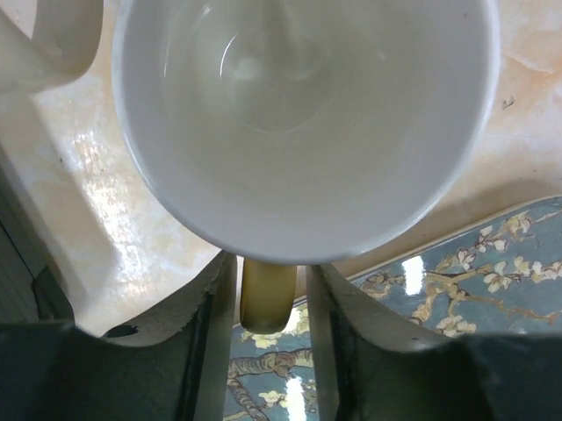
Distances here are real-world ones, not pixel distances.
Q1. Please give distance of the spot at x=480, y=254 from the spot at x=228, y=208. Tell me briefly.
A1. Roughly 0.175 metres in a straight line.

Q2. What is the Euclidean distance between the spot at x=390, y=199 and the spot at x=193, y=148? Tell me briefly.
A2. Close to 0.051 metres.

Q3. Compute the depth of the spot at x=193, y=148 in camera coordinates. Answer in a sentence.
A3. I'd estimate 0.096 metres.

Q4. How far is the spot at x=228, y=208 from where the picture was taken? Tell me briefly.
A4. Roughly 0.093 metres.

